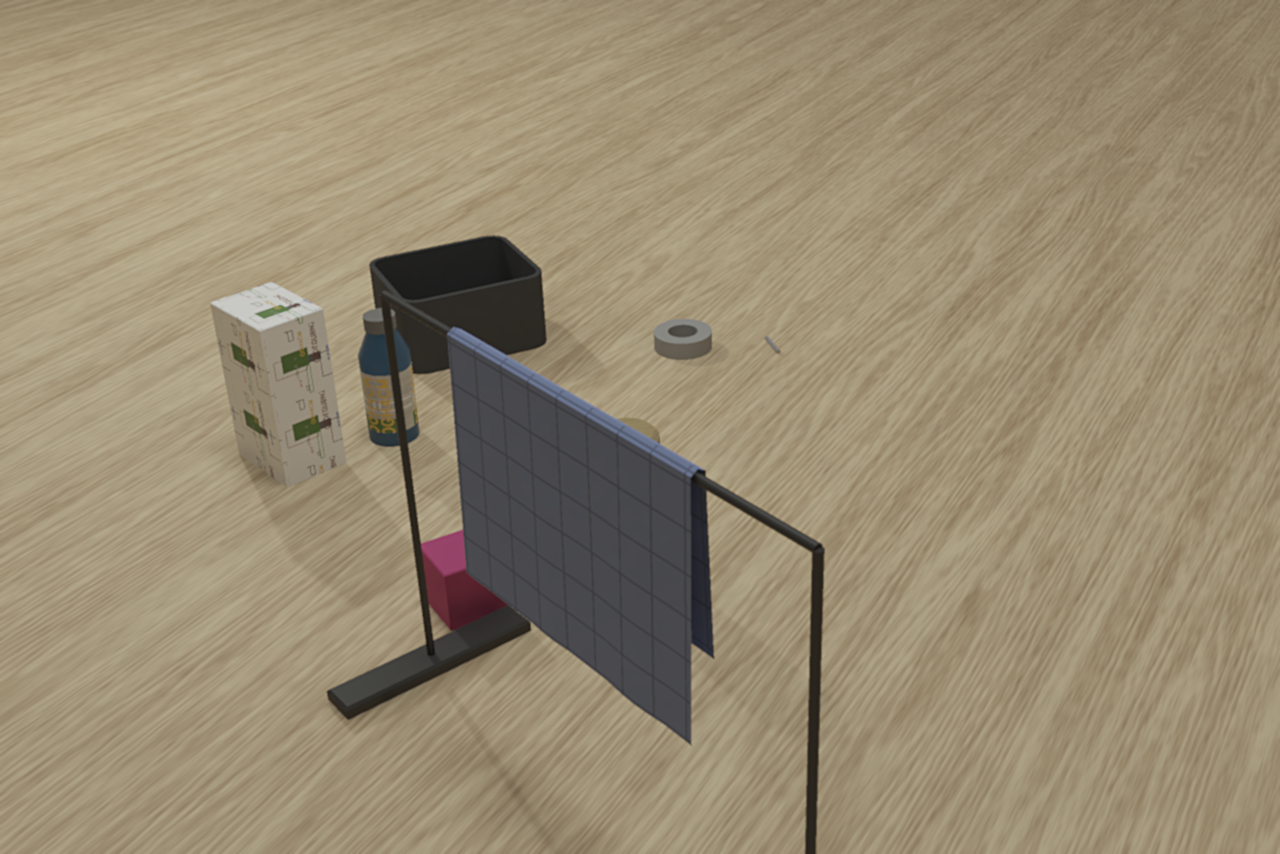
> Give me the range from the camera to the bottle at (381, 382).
137 centimeters
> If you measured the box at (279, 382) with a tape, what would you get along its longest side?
18 centimeters
